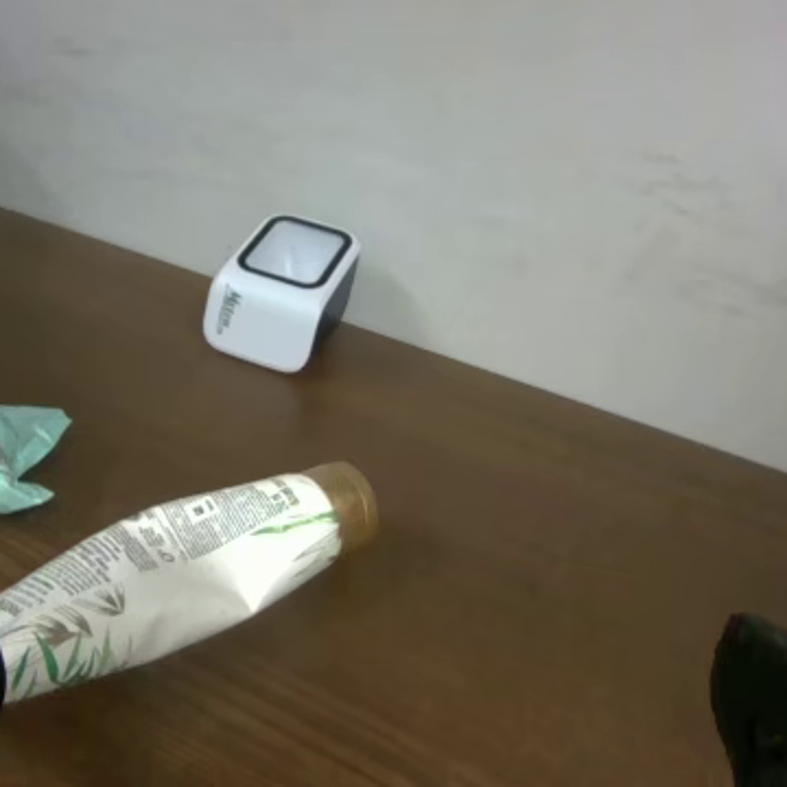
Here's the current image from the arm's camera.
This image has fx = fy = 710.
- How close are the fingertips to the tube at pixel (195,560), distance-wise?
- Approximately 22.0cm.
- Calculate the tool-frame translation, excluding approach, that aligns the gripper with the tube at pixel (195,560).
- 6.6cm left, 12.0cm down.
